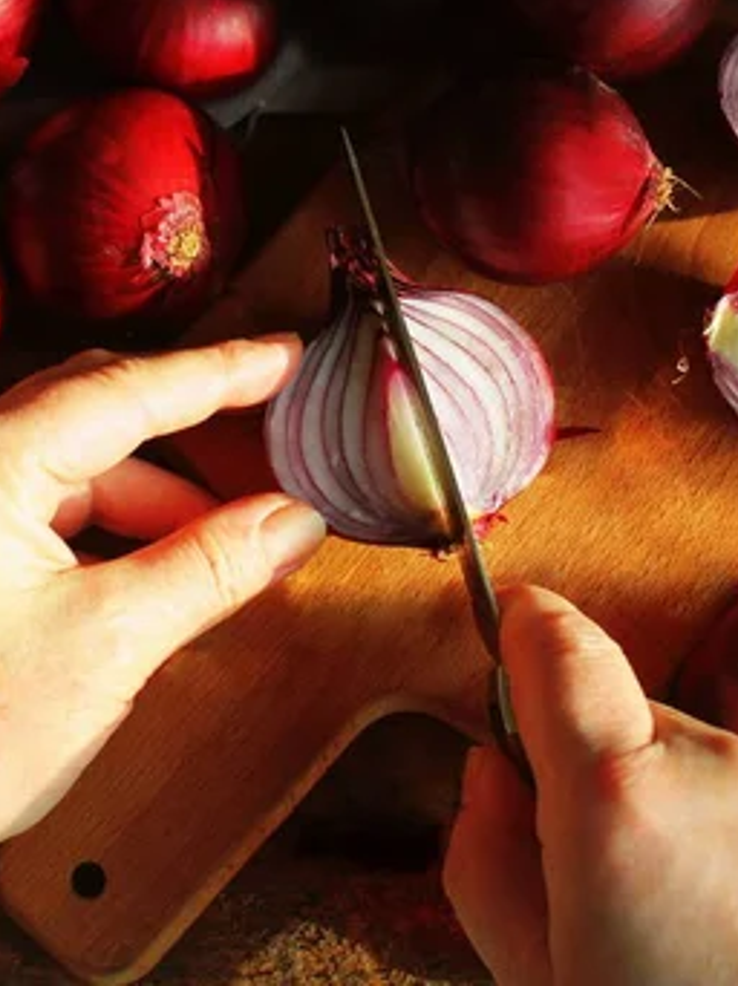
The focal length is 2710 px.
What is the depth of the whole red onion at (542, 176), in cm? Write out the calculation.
Opposite edges: (410, 181), (679, 181)
Physical size ≈ 6.9 cm
Size in pixels = 679 - 410 = 269 px
Depth = focal length · physical size / size in pixels = 2710 · 6.9 / 269 = 69.5 cm
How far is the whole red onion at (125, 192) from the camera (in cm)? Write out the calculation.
Opposite edges: (133, 87), (133, 328)
Physical size ≈ 6.2 cm
Size in pixels = 328 - 87 = 241 px
Depth = focal length · physical size / size in pixels = 2710 · 6.2 / 241 = 69.7 cm
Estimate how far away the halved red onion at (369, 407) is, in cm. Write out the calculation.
Opposite edges: (302, 356), (539, 475)
Physical size ≈ 7.0 cm
Size in pixels = √((539 - 302)² + (475 - 356)²) = 265 px
Depth = focal length · physical size / size in pixels = 2710 · 7.0 / 265 = 71.6 cm
